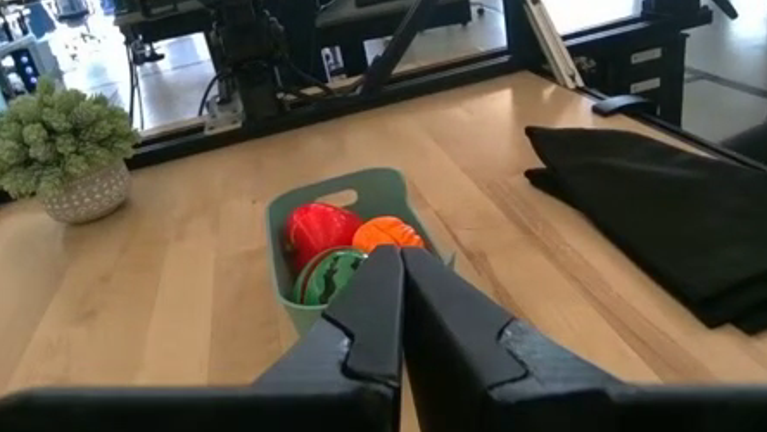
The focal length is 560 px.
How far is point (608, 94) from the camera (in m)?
0.801
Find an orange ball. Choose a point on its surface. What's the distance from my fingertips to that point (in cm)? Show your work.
Where the fingertips would meet: at (405, 276), depth ≈ 11.0 cm
Orange ball: at (386, 230), depth ≈ 36.2 cm
Ahead = object depth − fingertip depth = 36.2 − 11.0 = 25.2 cm
Right of the fingertips ≈ 1.1 cm
Down from the fingertips ≈ 1.5 cm
Distance = √(ahead² + right² + down²) = √(25.2² + 1.1² + 1.5²) = 25.3 cm
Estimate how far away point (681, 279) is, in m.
0.322
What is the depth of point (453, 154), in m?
0.564
